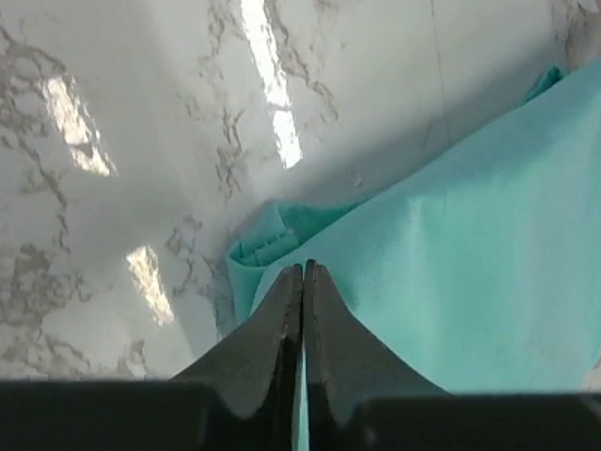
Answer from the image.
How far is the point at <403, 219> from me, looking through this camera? About 0.192 m.
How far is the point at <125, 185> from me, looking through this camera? About 0.150 m.
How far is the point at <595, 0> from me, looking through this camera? About 0.286 m.
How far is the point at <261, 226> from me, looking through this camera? About 0.182 m.
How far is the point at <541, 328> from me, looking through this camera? About 0.280 m.
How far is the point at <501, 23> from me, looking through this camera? About 0.239 m.
